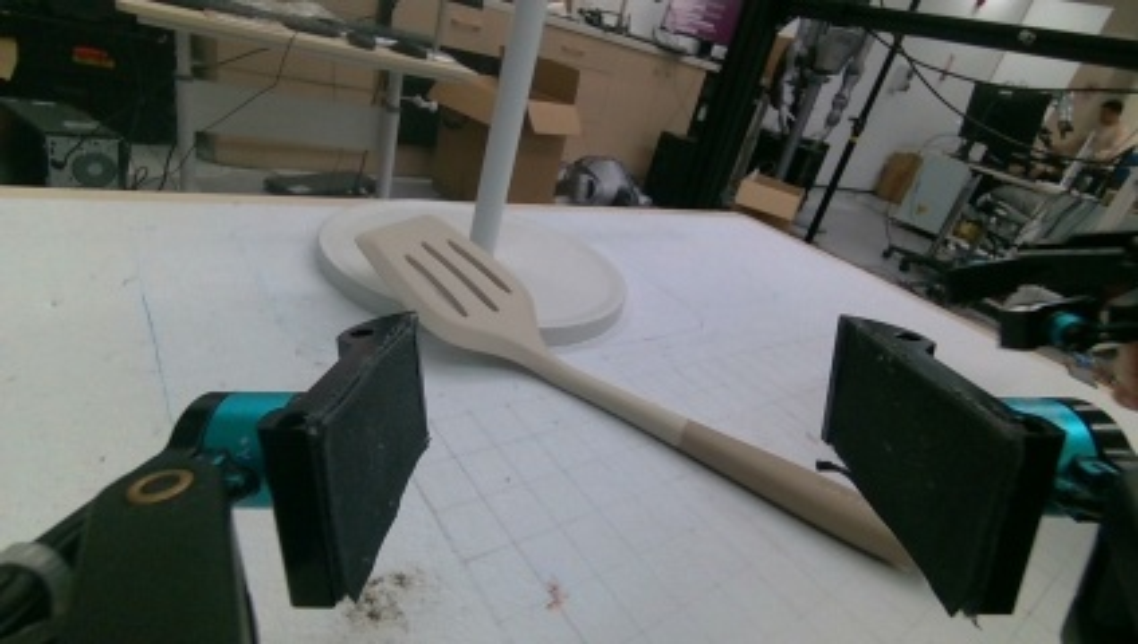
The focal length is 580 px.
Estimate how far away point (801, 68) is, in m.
3.347
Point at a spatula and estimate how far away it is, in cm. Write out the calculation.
Position in the image: (471, 301)
Endpoints: (368, 231), (828, 533)
Apparent size = sqrt((828 - 368)^2 + (533 - 231)^2) = 550 px
Physical size ≈ 27.9 cm
Distance = focal length * physical size / apparent size = 580 * 27.9 / 550 = 29.4 cm
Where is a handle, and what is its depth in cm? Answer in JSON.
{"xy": [795, 489], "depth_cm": 25.4}
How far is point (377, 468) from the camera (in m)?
0.079
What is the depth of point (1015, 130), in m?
3.185
